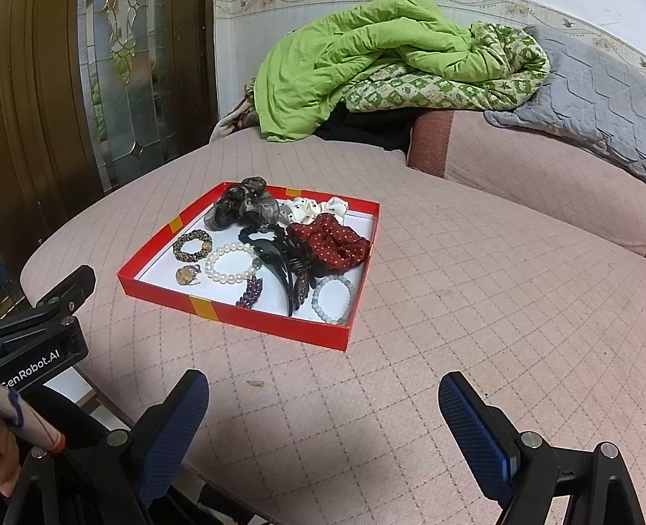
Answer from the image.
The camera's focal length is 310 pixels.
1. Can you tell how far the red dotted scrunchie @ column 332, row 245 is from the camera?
363 millimetres
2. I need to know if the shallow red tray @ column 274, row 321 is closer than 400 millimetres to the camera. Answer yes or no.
yes
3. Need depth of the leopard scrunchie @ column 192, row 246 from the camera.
384 millimetres
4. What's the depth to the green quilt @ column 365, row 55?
711 millimetres
